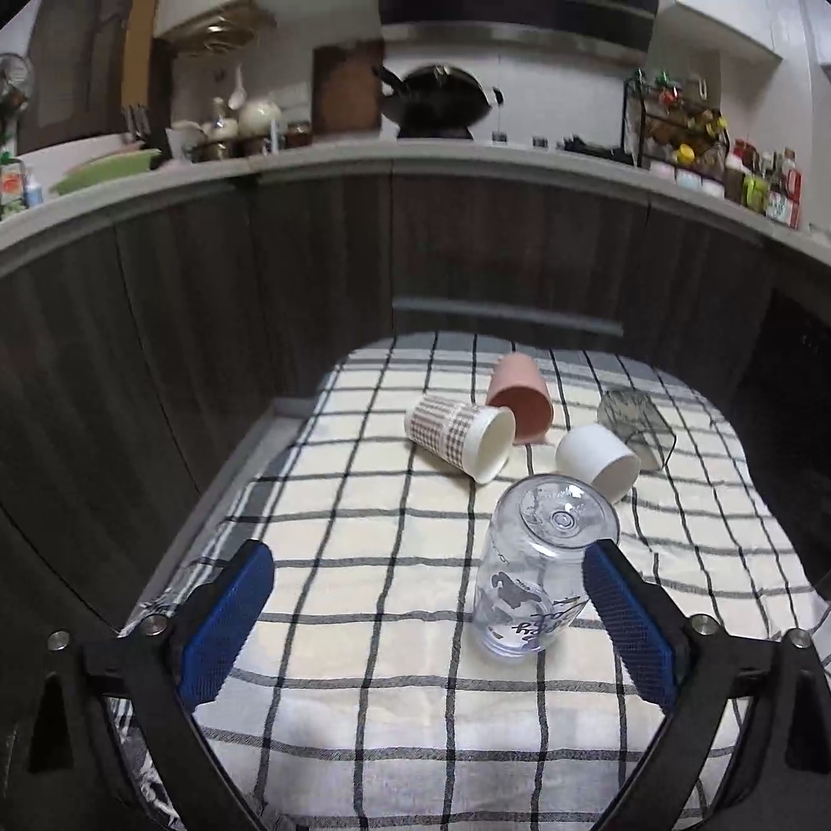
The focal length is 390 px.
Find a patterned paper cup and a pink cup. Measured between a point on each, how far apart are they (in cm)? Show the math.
Patterned paper cup: at (473, 436), depth: about 33.7 cm
Pink cup: at (516, 385), depth: about 38.6 cm
Difference across the image: about 7.1 cm
Depth difference = 38.6 - 33.7 = 4.9 cm
Straight-line distance = sqrt(difference across the image^2 + depth difference^2) = sqrt(7.1^2 + 4.9^2) = 8.6 cm
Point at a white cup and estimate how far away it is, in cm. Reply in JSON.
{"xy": [594, 457], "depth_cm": 32.1}
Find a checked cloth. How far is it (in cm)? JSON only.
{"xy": [363, 708], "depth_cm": 20.2}
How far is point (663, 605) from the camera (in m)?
0.07
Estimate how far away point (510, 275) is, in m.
0.85
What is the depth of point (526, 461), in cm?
39.9
